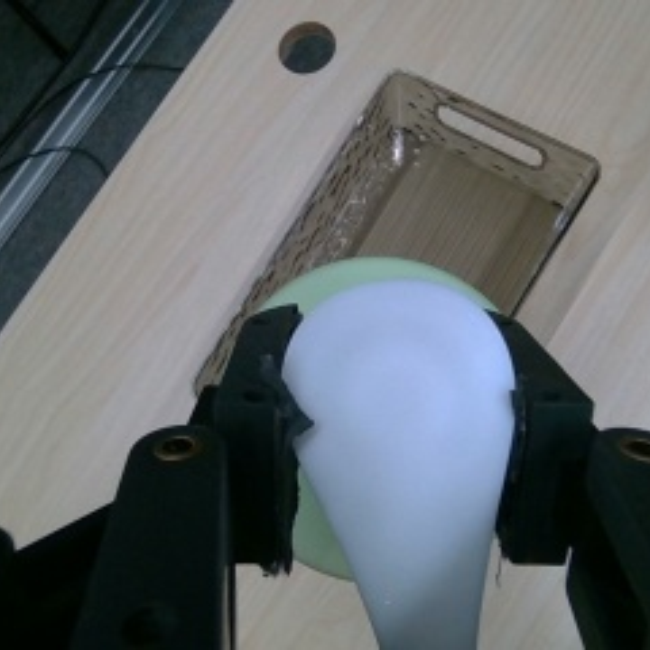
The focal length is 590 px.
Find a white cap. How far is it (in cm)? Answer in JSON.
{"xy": [399, 407], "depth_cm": 8.2}
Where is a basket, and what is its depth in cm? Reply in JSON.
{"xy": [456, 190], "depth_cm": 45.6}
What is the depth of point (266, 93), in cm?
49.8
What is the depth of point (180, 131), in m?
0.506
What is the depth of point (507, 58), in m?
0.470
